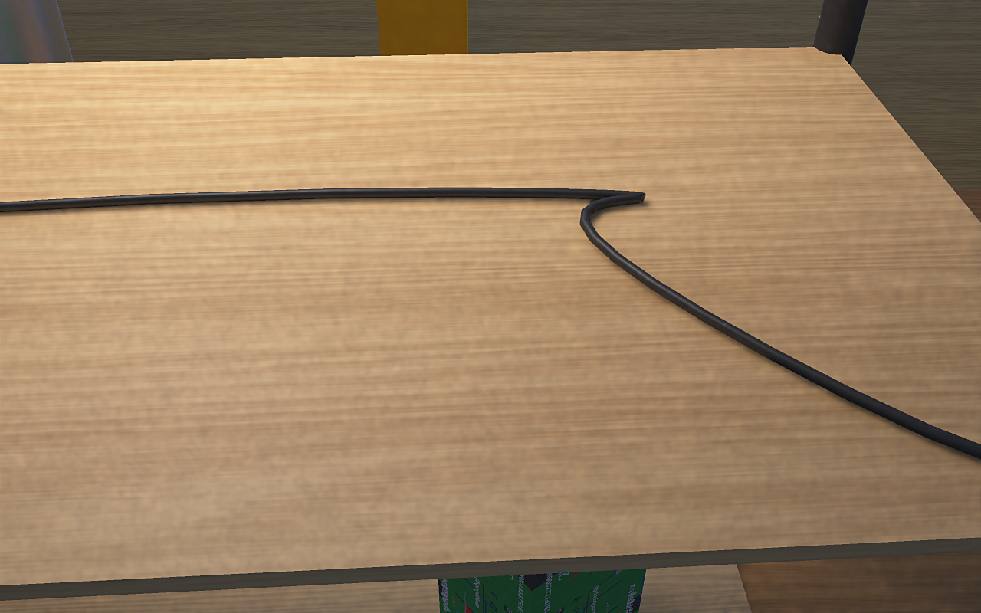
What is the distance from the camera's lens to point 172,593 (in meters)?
0.527

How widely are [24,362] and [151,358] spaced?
3.1 cm

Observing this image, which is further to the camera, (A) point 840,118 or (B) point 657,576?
(B) point 657,576

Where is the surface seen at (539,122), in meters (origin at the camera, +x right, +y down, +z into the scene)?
(0.017, -0.065, 0.335)

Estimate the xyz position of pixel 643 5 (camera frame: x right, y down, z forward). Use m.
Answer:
(0.510, -1.003, 3.160)

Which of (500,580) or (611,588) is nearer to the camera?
(500,580)

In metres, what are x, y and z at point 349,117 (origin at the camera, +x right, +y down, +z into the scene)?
(-0.050, -0.067, 0.337)

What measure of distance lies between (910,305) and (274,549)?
0.579 ft

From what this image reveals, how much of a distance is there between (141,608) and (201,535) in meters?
0.370

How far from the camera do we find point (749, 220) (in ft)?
0.943

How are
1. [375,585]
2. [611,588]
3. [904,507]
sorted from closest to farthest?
[904,507] → [611,588] → [375,585]

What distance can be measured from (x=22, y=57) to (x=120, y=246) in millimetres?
268

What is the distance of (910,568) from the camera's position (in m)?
0.548

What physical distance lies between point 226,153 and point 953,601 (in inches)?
18.21

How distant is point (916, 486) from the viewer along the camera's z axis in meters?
0.206

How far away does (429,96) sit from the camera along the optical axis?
0.350 meters

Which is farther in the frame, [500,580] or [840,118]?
[500,580]

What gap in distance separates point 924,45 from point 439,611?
115.29 inches

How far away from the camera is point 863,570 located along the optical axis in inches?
21.55

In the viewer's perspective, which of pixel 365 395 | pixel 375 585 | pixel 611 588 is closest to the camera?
pixel 365 395

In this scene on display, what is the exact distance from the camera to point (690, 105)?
346mm

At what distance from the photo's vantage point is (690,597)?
0.527m

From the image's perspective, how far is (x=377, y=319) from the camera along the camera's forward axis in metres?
0.250
